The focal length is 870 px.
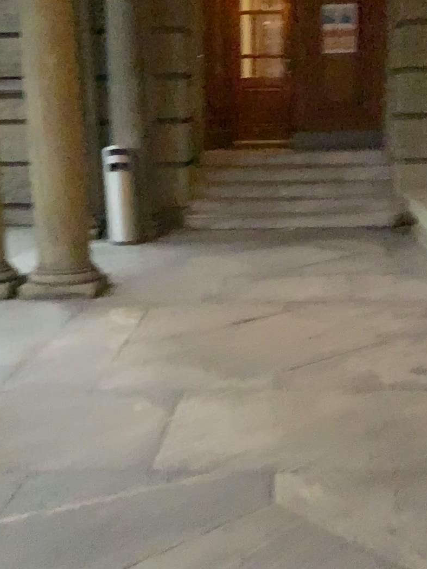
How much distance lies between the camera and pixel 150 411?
411cm

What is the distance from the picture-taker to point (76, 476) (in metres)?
3.46

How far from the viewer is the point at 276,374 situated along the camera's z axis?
4.56 m

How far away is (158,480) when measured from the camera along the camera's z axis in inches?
133

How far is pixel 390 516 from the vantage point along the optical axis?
3020mm

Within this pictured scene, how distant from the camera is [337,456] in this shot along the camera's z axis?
3551 mm
